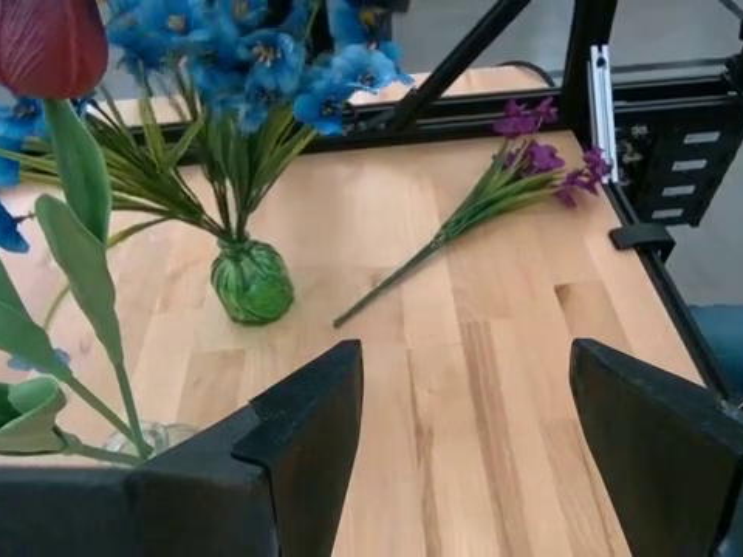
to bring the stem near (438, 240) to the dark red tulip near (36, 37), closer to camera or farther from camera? closer
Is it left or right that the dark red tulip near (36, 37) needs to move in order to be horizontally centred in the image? right
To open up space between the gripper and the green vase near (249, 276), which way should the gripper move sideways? right
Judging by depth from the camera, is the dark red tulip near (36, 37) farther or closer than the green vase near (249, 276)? closer
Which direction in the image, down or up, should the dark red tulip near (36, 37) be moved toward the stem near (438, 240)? down
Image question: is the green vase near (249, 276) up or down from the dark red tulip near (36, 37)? down
